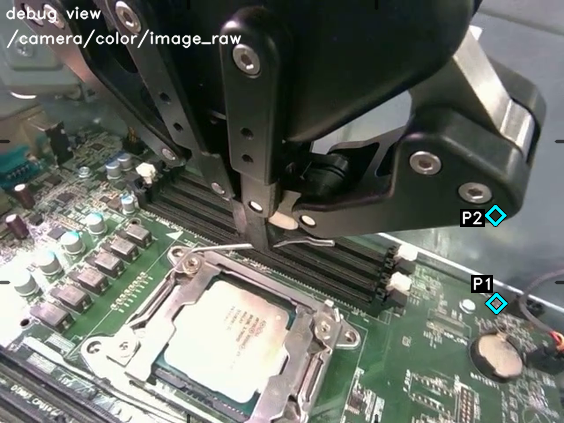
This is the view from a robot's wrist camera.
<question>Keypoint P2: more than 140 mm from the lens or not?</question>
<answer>No</answer>
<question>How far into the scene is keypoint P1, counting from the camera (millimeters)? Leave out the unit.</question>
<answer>190</answer>
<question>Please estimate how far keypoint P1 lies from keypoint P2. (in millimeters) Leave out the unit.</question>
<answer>146</answer>
